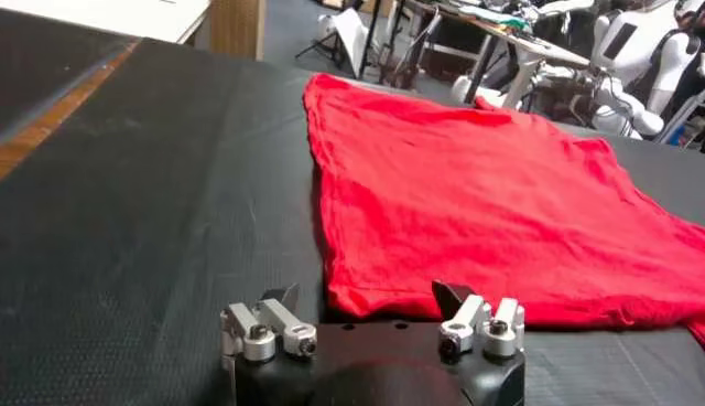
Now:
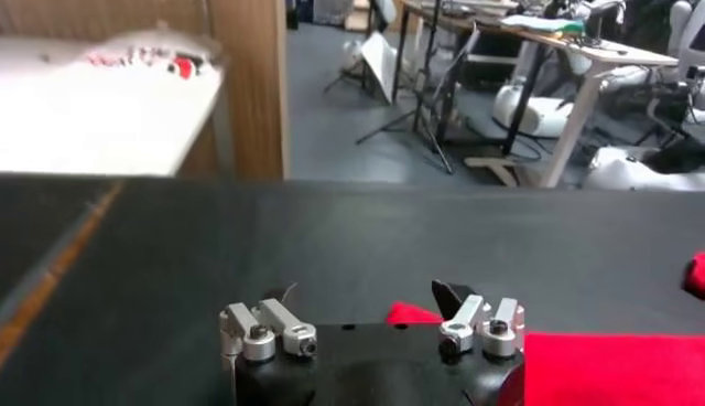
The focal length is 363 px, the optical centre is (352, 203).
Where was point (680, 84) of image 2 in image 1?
[587, 80]
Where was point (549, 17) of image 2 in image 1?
[501, 13]
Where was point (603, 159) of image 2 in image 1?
hidden
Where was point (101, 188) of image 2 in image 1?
[125, 38]
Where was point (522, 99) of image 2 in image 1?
[472, 87]
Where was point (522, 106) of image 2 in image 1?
[472, 92]
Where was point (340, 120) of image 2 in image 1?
hidden
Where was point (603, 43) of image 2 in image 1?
[536, 40]
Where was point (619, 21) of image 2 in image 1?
[563, 31]
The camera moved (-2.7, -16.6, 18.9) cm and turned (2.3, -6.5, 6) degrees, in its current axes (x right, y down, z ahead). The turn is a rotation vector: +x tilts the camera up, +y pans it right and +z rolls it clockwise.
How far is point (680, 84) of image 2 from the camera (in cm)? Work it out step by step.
In image 1: (587, 80)
Lens distortion: small
Without the rotation = (587, 80) rotated by (-2.3, 6.5, -6) degrees = (631, 59)
Shift in x = 631 - 680 = -49 px
Pixels from centre = 631 - 352 = 279 px
Depth = (focal length * move right - pixels from centre * move ahead) / shift = (363 * (-2.7) - 279 * 18.9) / (-49) = (-980.1 - 5273.1) / (-49) = -6253.2 / (-49) = 127.6 cm
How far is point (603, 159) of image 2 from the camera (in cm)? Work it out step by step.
In image 1: hidden, so can't triangulate
Depth by eye ≈ 191.6 cm
